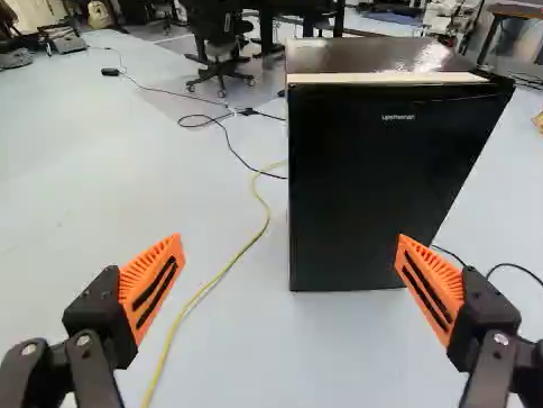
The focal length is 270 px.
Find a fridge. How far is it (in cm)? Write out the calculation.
Pixel: (386, 174)
Opposite edges: (289, 165), (476, 161)
Span in the image = √((476 − 289)² + (165 − 161)²) = 187 px
Real span ≈ 45.4 cm
Depth = focal length × real span / span in the image = 270 × 45.4 / 187 = 65.6 cm
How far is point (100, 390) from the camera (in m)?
0.09
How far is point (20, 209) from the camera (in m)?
1.37
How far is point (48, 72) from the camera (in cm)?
313.5
